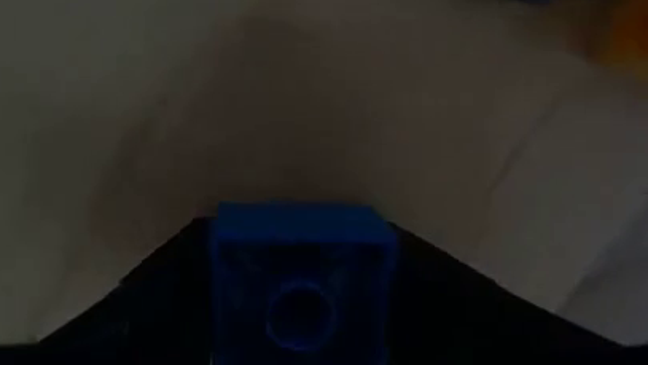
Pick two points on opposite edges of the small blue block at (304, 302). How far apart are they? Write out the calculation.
Physical size ≈ 2.8 cm
Opposite edges: (214, 302), (386, 302)
Size in pixels = 386 - 214 = 172 px
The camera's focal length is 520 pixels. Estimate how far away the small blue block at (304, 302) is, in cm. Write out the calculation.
Distance from the camera = focal length × physical size / size in pixels = 520 × 2.8 / 172 = 8.5 cm
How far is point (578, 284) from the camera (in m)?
0.103
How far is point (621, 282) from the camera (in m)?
0.103
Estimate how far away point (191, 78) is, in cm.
9.6
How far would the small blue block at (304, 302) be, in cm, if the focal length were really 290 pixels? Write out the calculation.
Distance from the camera = focal length × physical size / size in pixels = 290 × 2.8 / 172 = 4.7 cm
